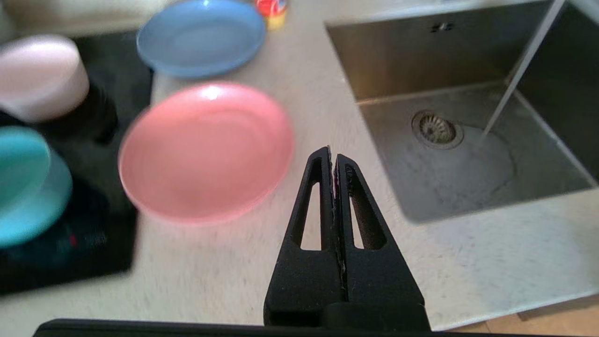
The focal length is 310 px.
Input: Do you know how wide the pink plate is?
Options: 10 centimeters | 20 centimeters
Output: 20 centimeters
Input: Estimate depth: the sink.
Options: 62 centimeters | 14 centimeters | 7 centimeters | 29 centimeters
Output: 62 centimeters
Input: I want to know how far the sink is from the pink plate.
Options: 24 centimeters | 11 centimeters | 52 centimeters | 114 centimeters
Output: 52 centimeters
